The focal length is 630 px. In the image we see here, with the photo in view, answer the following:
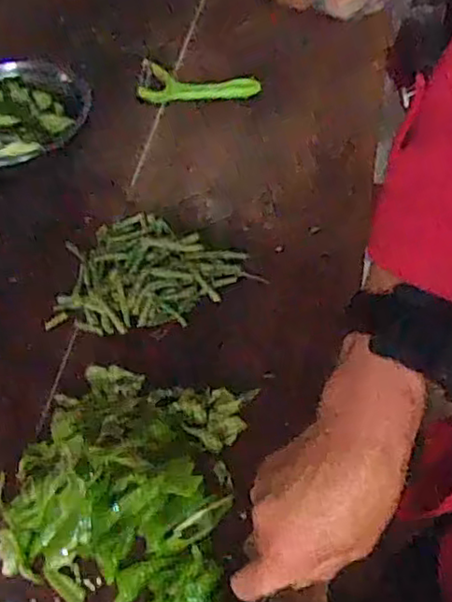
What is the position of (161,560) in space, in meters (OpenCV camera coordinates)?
(-0.048, 0.194, 0.446)

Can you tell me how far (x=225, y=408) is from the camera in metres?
0.531

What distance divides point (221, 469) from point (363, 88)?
0.728 meters

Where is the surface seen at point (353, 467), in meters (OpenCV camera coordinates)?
(0.064, 0.084, 0.314)

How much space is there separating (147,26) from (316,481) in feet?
3.650

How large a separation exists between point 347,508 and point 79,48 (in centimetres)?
113.7

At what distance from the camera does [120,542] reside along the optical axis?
44.5 cm

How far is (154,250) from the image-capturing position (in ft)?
2.122

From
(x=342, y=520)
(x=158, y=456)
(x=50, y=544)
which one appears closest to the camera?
(x=342, y=520)

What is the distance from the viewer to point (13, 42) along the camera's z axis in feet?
3.965

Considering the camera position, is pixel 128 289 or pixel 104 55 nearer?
pixel 128 289

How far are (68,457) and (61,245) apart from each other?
25.4 cm

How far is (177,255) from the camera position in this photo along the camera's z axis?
64.3 cm

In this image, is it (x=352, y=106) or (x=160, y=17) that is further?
(x=160, y=17)

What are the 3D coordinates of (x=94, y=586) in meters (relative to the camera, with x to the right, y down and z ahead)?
(-0.097, 0.212, 0.436)

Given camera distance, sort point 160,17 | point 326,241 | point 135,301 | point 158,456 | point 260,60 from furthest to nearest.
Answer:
point 160,17
point 260,60
point 326,241
point 135,301
point 158,456

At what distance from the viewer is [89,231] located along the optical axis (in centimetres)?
66.6

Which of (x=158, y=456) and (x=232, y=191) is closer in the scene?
(x=158, y=456)

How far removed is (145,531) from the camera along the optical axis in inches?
17.89

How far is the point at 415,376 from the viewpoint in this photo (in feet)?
1.024

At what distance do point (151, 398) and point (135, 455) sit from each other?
2.46 inches

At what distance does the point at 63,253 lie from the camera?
0.643m

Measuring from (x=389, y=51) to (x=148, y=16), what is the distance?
1.487 ft
